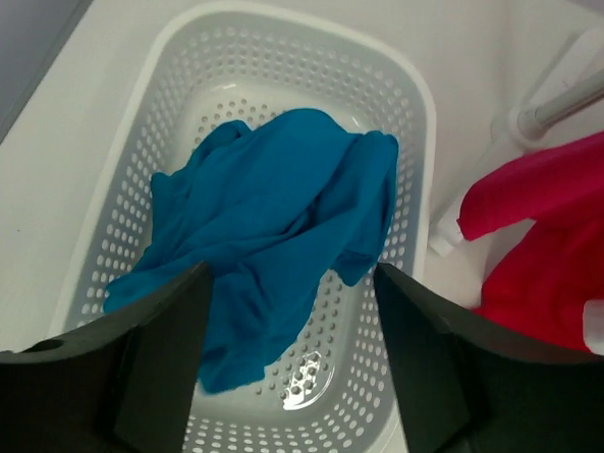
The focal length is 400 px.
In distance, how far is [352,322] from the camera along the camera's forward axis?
36.4cm

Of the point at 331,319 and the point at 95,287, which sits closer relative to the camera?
the point at 95,287

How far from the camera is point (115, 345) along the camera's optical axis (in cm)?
7.4

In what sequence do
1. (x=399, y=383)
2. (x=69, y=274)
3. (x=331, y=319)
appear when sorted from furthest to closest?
(x=331, y=319), (x=69, y=274), (x=399, y=383)

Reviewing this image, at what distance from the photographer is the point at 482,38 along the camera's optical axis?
487 mm

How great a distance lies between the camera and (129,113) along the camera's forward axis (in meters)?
0.295

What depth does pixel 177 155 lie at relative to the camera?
37.0cm

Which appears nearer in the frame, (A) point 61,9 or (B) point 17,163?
(B) point 17,163

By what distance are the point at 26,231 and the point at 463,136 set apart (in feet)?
1.465

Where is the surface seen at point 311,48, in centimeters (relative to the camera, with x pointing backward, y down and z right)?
(-35.6, -16.1, 0.8)

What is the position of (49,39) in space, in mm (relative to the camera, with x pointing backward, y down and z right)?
(-395, -190, -256)

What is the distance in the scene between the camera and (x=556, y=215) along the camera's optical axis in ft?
0.917

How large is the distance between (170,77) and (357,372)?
293mm

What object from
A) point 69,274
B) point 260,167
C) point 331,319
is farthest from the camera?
point 331,319

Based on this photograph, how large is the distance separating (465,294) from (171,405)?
0.355m

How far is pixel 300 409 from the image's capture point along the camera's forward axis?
339mm

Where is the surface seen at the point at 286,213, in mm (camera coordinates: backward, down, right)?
(-292, -10, -11)

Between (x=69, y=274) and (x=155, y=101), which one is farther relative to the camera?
(x=155, y=101)

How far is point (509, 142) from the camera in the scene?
1.411 feet

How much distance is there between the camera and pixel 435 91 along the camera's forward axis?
1.490ft

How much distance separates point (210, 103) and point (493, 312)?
13.54 inches

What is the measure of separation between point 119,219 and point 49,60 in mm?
216

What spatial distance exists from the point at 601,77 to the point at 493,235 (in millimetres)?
170
